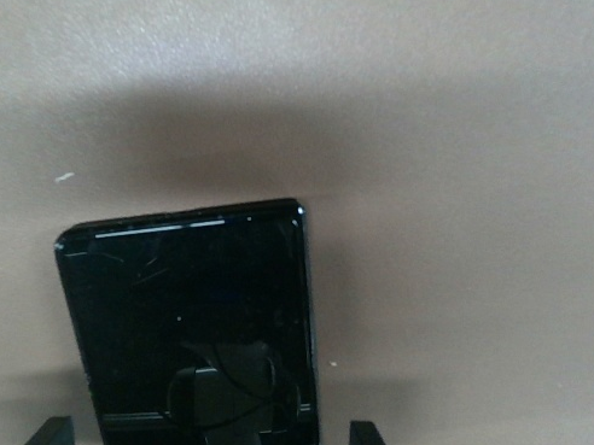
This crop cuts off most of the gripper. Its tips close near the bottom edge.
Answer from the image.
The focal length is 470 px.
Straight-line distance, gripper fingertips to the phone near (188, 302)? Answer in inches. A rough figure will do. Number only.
2

